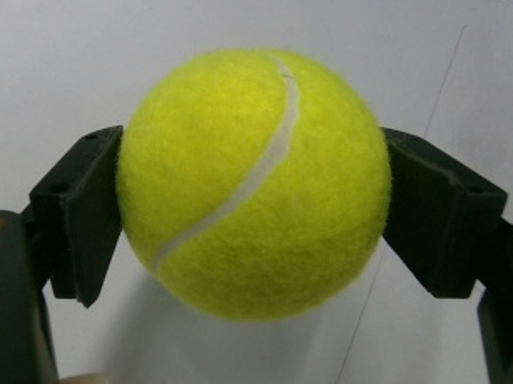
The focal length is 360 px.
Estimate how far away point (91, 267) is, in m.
0.08
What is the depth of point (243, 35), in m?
0.21
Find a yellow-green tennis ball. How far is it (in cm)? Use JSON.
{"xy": [254, 174], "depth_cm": 7.1}
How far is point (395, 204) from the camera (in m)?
0.10
